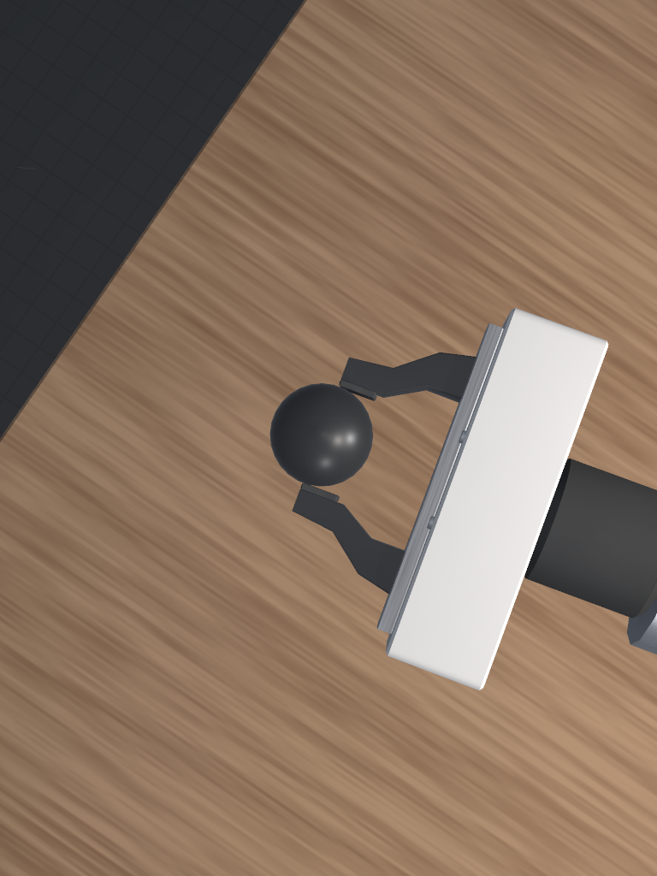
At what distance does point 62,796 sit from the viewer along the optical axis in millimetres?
824

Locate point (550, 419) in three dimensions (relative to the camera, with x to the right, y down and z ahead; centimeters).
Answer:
(8.1, -0.7, 51.4)

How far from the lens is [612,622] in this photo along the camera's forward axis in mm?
829

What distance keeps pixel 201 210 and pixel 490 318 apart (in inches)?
7.27

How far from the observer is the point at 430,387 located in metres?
0.53

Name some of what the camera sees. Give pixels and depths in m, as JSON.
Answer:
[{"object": "ball", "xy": [321, 435], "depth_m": 0.522}]

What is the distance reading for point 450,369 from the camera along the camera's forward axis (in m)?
0.53

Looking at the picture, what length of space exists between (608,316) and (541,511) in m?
0.35

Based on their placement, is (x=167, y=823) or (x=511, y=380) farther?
(x=167, y=823)

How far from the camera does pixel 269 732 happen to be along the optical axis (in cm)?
82.6

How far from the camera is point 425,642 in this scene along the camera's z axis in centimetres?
51.2

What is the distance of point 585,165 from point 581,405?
36.6 centimetres

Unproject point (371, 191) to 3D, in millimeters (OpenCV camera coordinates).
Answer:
(26, -148, 840)

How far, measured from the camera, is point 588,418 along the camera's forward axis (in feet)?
2.74

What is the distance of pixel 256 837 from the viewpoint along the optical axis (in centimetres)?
82.3

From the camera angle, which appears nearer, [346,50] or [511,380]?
[511,380]

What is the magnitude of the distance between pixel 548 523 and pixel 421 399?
1.074 ft
